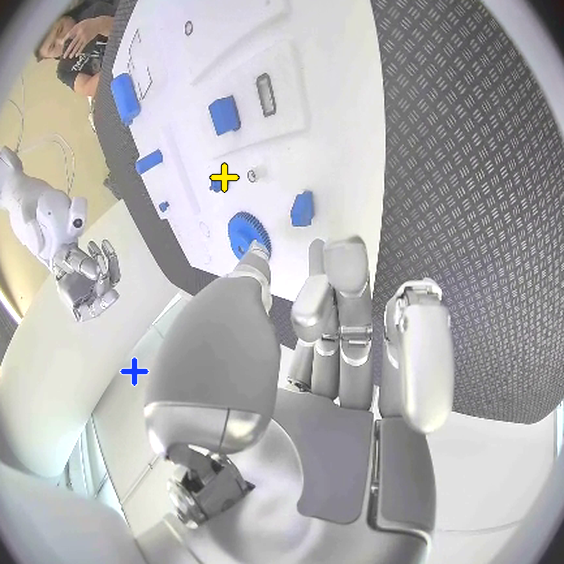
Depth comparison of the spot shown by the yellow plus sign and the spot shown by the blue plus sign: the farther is the spot shown by the blue plus sign.
